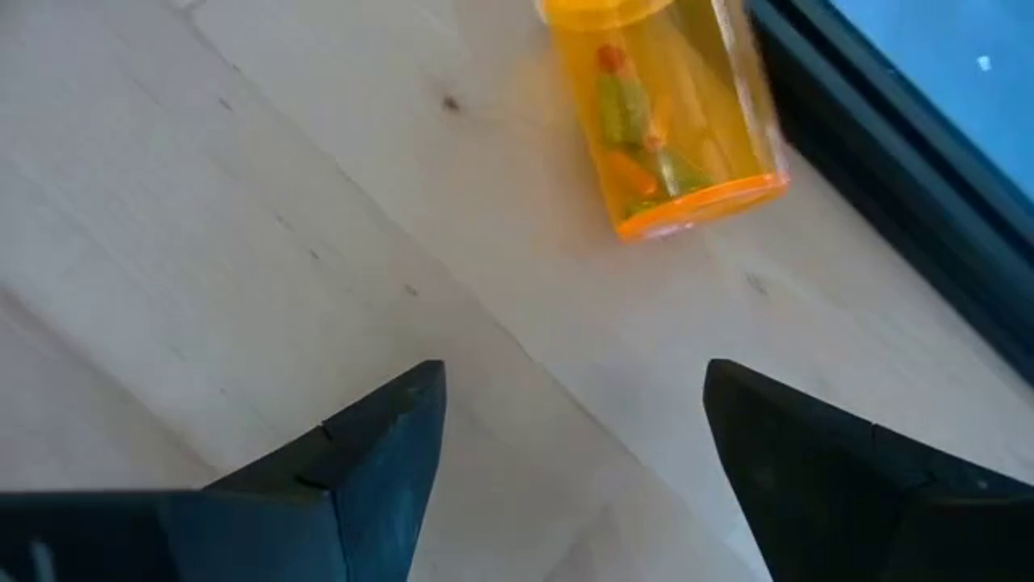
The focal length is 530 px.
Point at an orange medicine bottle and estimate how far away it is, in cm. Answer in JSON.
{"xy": [637, 110], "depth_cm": 11.9}
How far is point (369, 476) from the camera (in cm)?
6.7
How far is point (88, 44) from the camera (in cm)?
11.1
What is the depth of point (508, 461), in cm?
12.5
